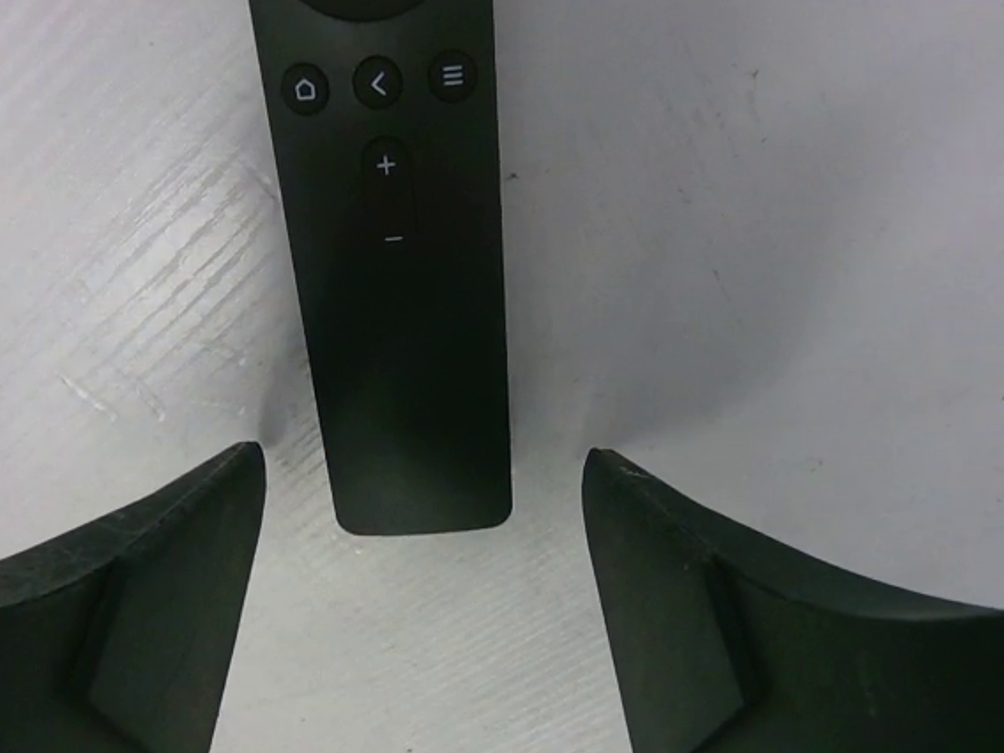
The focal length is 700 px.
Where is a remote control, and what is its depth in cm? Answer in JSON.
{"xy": [373, 38], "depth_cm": 10.9}
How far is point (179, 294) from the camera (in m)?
0.138
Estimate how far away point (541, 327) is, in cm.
14.2
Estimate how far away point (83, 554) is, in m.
0.085
